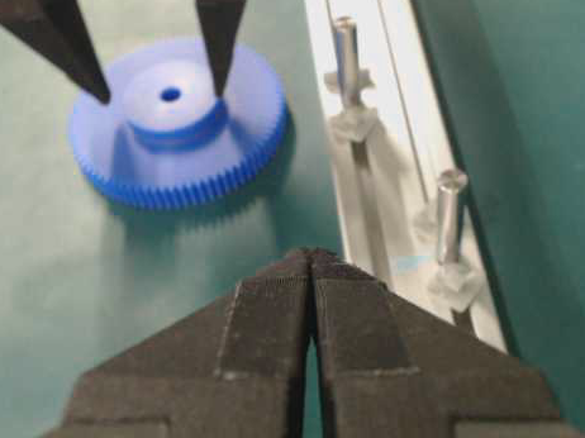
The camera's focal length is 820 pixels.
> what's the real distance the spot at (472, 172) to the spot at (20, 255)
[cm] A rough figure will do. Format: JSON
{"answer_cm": 24}
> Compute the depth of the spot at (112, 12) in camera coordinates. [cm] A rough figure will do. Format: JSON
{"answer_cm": 54}
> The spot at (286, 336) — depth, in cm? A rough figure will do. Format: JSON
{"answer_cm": 11}
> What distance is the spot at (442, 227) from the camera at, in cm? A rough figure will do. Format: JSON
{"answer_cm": 34}
